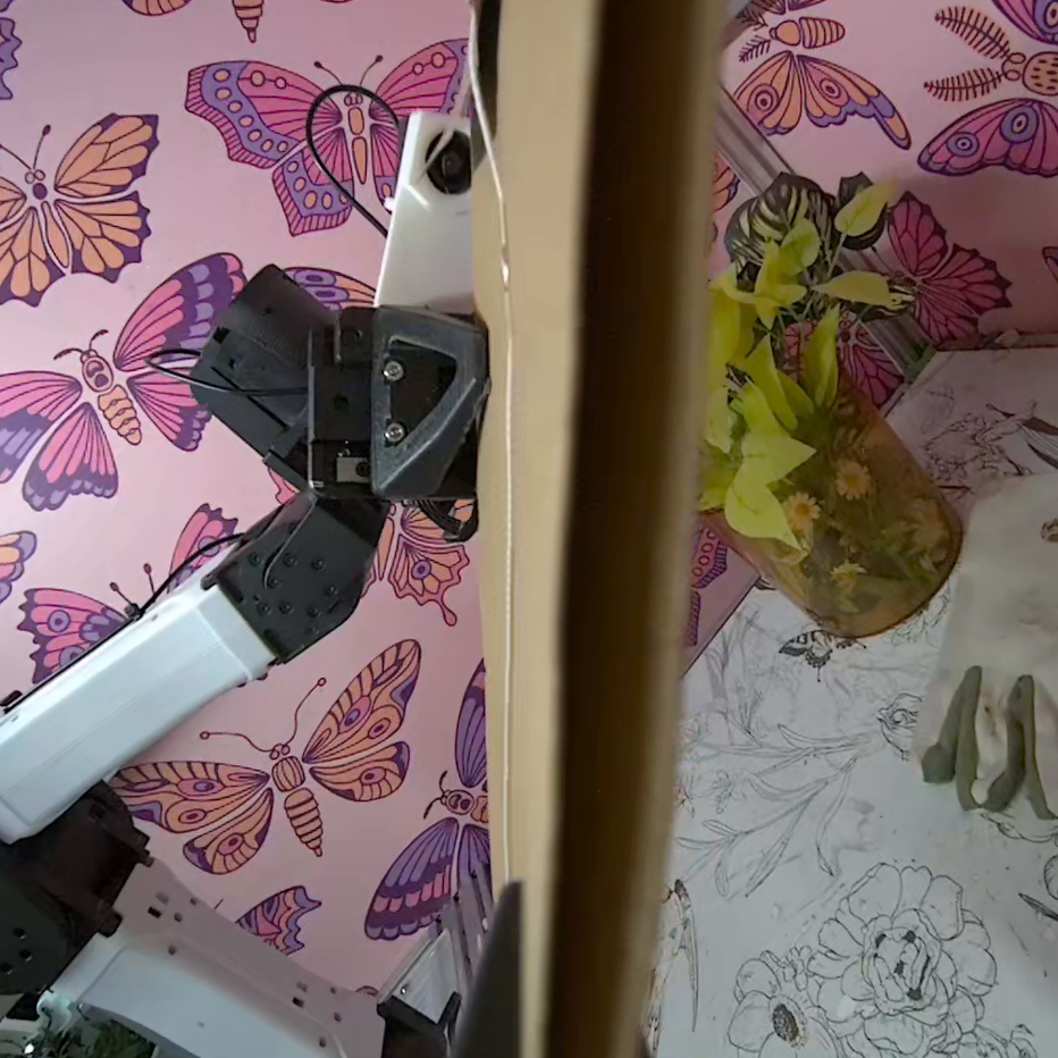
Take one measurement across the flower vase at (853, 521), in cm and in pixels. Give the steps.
True size ~ 13.8 cm
Edges: (783, 592), (916, 460)
Size in the image = sqrt((916 - 783)**2 + (592 - 460)**2) = 187 px
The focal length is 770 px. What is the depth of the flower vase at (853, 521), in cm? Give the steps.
Depth = focal length * true size / size in the image = 770 * 13.8 / 187 = 56.8 cm
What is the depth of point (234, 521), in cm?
75.8
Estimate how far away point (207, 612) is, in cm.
37.7
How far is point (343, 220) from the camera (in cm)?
74.3
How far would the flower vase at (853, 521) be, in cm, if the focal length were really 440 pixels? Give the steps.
Depth = focal length * true size / size in the image = 440 * 13.8 / 187 = 32.5 cm
